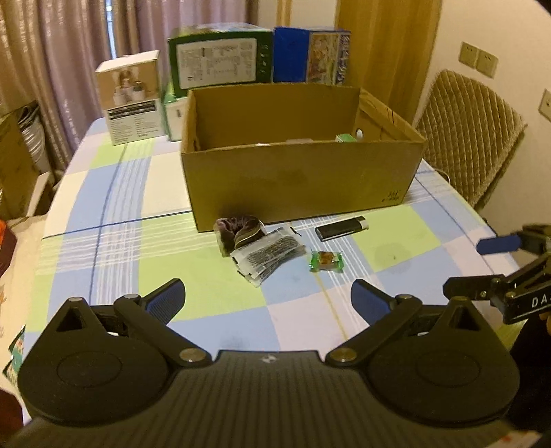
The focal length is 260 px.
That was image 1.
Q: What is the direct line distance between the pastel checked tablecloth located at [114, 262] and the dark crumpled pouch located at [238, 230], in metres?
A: 0.179 meters
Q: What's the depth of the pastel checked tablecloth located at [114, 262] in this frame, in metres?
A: 0.301 meters
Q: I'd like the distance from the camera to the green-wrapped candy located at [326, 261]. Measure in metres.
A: 0.307 meters
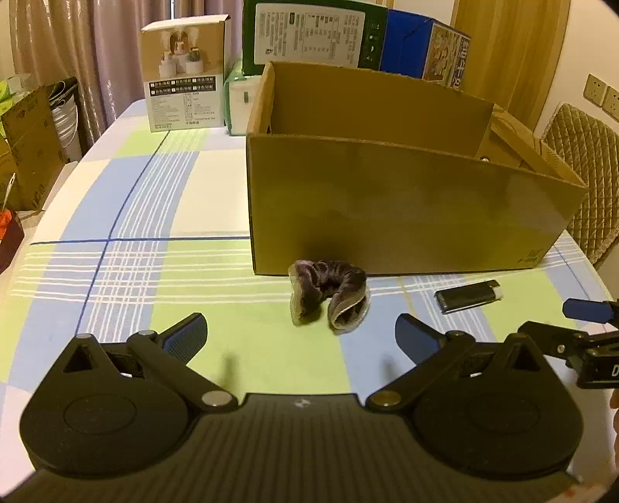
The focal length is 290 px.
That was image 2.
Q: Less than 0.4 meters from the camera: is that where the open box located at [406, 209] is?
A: Yes
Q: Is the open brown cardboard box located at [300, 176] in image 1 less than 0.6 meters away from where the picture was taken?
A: Yes
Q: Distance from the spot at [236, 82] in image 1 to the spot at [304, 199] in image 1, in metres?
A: 0.298 meters
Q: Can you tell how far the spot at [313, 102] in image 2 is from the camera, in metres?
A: 0.332 meters
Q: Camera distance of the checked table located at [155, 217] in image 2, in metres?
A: 0.283 meters
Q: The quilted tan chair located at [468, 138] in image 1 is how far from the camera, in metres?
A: 0.685 meters
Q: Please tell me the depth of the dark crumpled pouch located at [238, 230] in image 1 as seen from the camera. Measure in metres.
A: 0.318 meters
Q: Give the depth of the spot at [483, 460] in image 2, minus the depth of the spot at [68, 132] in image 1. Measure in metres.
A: -1.138 meters
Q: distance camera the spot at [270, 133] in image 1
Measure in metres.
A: 0.490 meters
